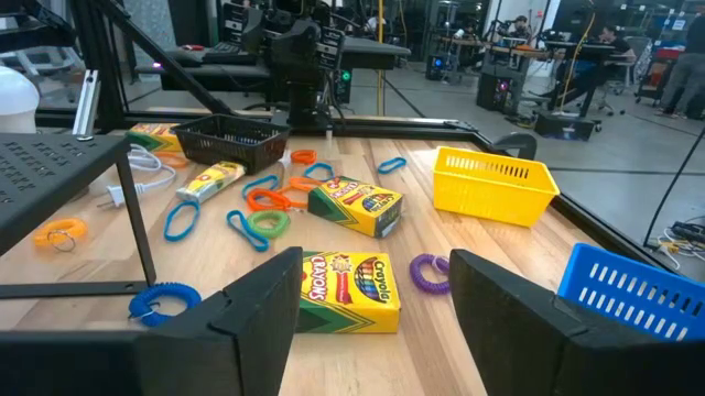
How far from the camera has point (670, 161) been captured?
3499mm

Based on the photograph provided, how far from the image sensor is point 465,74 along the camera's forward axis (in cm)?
564.2

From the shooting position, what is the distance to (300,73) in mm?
661

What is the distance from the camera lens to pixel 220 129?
63.7 cm

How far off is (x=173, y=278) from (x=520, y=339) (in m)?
0.320

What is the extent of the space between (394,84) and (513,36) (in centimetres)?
167.9

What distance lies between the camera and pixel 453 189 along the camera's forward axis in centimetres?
45.3

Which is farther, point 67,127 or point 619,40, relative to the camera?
point 619,40

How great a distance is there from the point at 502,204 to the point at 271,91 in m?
0.786

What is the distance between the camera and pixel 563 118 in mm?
3912

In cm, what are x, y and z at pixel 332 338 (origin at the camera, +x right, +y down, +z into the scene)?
(-1.4, 10.7, 27.7)

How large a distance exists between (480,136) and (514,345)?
2.401 ft

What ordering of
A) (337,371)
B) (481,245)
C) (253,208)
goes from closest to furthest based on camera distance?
1. (337,371)
2. (481,245)
3. (253,208)

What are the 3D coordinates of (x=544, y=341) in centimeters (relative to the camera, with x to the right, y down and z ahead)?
(3.5, 2.5, 6.3)

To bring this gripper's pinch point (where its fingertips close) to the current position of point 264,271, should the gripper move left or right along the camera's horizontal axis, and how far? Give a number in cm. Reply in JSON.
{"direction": "left", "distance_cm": 3.1}

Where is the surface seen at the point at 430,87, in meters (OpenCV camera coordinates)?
(1.229, -1.731, 5.444)

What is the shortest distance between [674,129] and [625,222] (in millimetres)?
3519

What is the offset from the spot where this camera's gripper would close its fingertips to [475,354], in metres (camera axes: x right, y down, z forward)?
(0.021, 0.020, -0.020)

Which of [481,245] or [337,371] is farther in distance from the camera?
[481,245]

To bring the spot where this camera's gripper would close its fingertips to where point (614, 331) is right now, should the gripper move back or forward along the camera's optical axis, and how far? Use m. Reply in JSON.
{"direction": "back", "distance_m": 0.049}

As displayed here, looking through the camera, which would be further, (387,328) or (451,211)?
(451,211)

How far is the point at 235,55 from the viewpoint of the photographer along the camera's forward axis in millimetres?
1068

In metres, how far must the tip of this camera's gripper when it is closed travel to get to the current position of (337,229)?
0.310

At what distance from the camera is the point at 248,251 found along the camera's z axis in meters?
0.366

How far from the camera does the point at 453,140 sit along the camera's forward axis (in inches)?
30.03

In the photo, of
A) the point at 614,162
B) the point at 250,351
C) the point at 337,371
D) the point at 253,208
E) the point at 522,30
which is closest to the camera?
the point at 250,351

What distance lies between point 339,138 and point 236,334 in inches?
27.04
